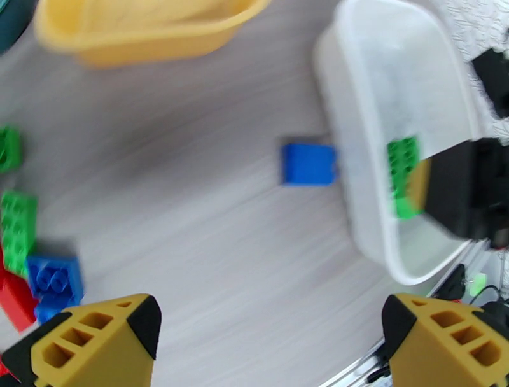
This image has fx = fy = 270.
- Exchanging the green lego at (401,151) with the blue square brick at (310,163), does the blue square brick at (310,163) travel toward the image's right or left side?
- right
- To avoid crossing, the arm entering from the image's right edge should take which object, the green lego at (401,151) or the blue square brick at (310,163)?
- the green lego
